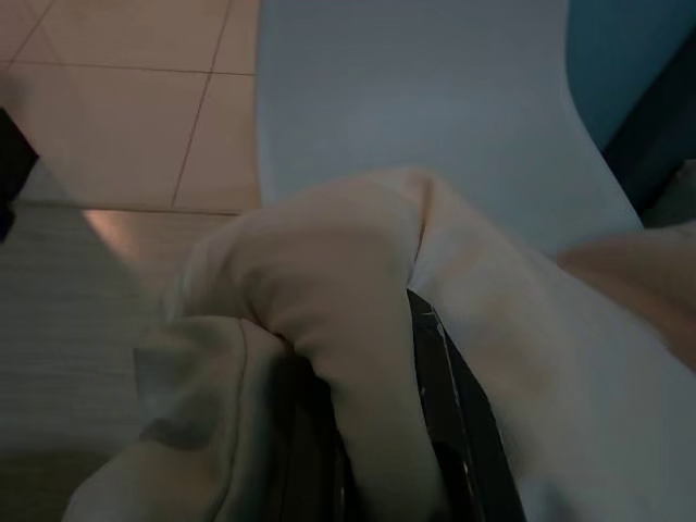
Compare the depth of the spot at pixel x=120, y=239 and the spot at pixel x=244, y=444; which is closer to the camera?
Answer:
The spot at pixel x=244, y=444
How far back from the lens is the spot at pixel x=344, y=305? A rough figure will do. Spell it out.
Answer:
Seventy-four millimetres
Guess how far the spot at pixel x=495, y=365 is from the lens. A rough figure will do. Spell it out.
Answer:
Ninety-two millimetres
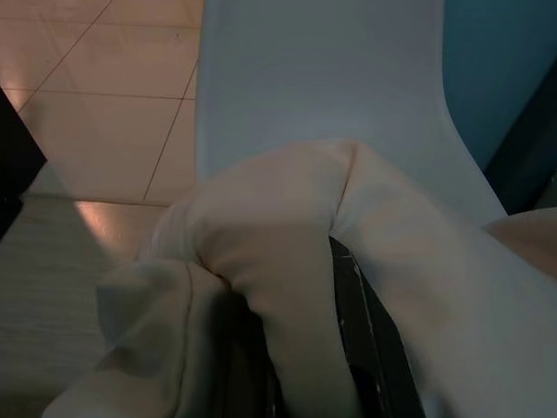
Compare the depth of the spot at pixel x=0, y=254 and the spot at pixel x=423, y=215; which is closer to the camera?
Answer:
The spot at pixel x=423, y=215
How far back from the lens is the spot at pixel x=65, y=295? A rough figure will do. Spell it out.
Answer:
Eight hundred eighty-two millimetres
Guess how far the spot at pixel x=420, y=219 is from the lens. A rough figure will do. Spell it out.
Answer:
One hundred four millimetres
